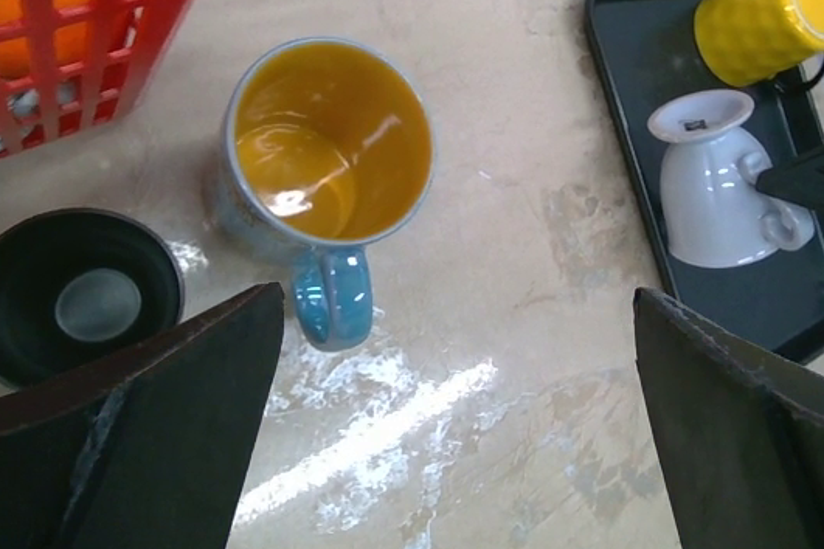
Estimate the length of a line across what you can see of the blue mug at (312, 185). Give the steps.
Actual size: about 7.4 cm
Opposite edges: (223, 149), (405, 223)
Size in pixels = sqrt((405 - 223)^2 + (223 - 149)^2) = 196 px
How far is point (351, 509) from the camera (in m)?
0.326
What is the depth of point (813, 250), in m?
0.557
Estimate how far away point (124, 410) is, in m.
0.081
